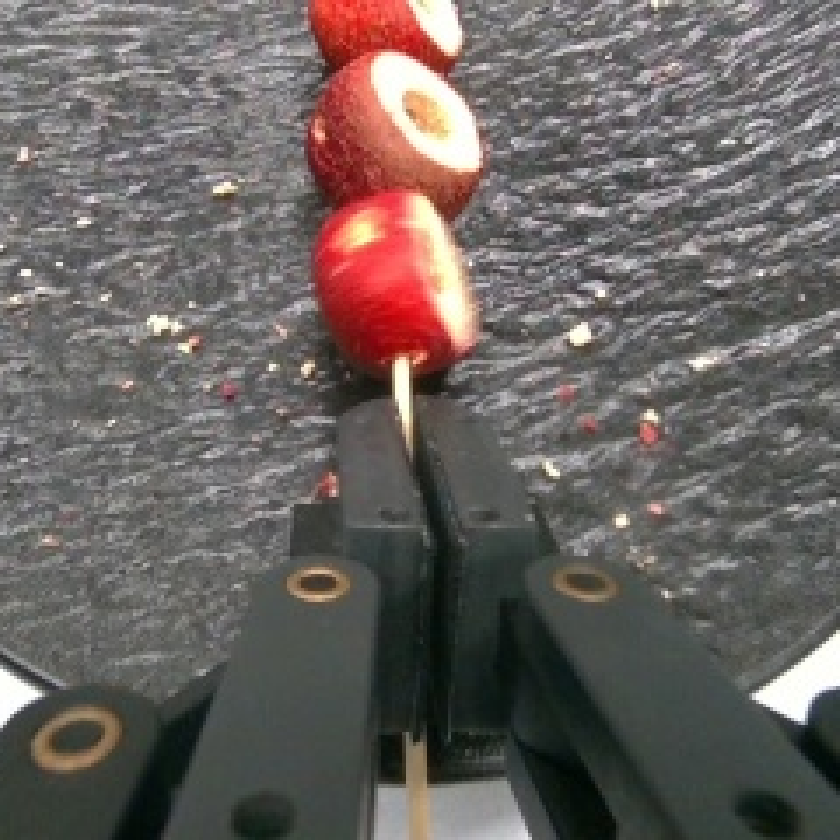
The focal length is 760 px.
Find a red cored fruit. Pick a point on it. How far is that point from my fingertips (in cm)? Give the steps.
Where the fingertips would meet: at (394, 470), depth ≈ 11.4 cm
Red cored fruit: at (393, 127), depth ≈ 10.9 cm
Ahead = object depth - fingertip depth = 10.9 - 11.4 = -0.5 cm
Right of the fingertips ≈ 0.0 cm
Down from the fingertips ≈ -4.9 cm
Total distance = √(ahead² + right² + down²) = √((-0.5)² + 0.0² + (-4.9)²) = 4.9 cm
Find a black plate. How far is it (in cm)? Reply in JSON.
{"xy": [719, 215], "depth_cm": 14.4}
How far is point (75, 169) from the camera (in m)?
0.14
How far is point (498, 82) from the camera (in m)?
0.16
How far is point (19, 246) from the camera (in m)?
0.14
